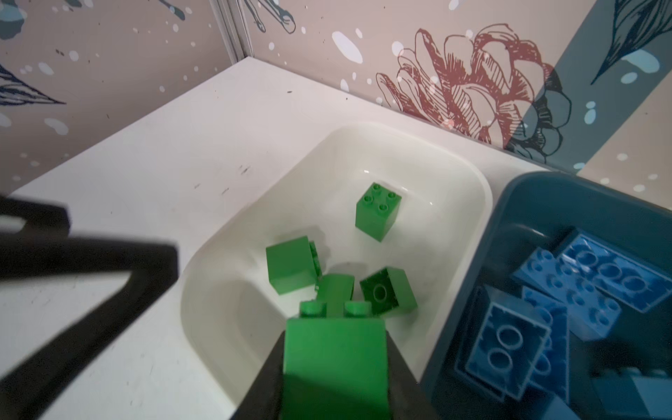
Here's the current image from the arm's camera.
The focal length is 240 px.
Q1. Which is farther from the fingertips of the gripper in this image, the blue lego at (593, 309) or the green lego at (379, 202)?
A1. blue lego

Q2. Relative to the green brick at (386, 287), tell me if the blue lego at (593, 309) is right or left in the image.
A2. right

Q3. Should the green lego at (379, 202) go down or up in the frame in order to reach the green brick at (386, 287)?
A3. down

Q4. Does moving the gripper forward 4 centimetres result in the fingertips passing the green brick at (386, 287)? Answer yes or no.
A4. no

